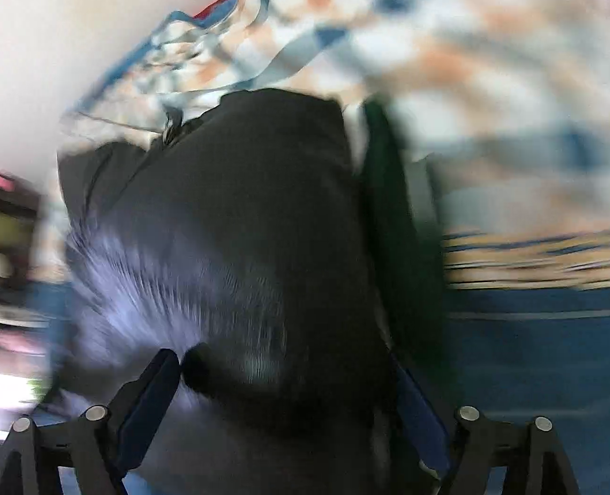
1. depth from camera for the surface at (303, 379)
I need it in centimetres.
9.1 centimetres
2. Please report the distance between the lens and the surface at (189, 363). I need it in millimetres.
106 millimetres
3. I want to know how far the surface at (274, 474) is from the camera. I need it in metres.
0.084 metres
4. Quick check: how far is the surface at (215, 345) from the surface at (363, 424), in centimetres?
6.2 centimetres
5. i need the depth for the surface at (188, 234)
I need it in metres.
0.107 metres
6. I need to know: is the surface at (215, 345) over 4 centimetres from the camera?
yes
